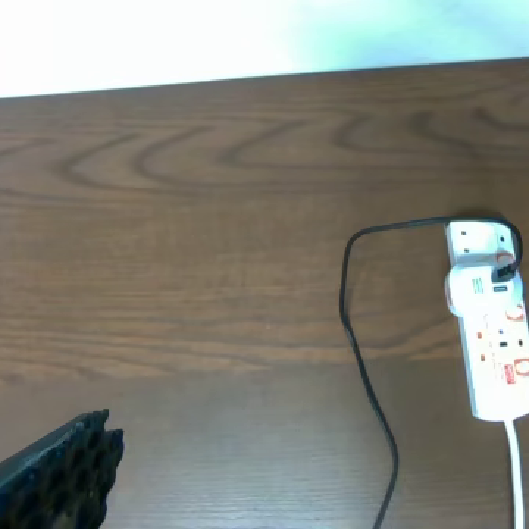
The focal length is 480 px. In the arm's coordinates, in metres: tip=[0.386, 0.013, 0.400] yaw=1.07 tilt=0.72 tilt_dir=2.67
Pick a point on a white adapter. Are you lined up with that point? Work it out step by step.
White adapter: pixel (487, 301)
Going straight down, the gripper lands at: (343, 413)
Offset right in the picture ≈ 0.137 m
Offset up in the picture ≈ 0.102 m
Picture right, in the arm's axes = (cos(yaw), sin(yaw)) = (cos(1.07), sin(1.07)) = (0.480, 0.877)
Picture up, in the arm's axes = (-sin(yaw), cos(yaw)) = (-0.877, 0.480)
Move = offset right × picture right + offset up × picture up = 0.137 × (0.480, 0.877) + 0.102 × (-0.877, 0.480) = (-0.024, 0.169) m
Target = tip + move = (0.386, 0.013) + (-0.024, 0.169) = (0.362, 0.182) m
Distance to move = √((-0.024)² + 0.169²) = 0.171 m
Lined up (within 0.02 m)? 0.171 ≥ 0.02, so no
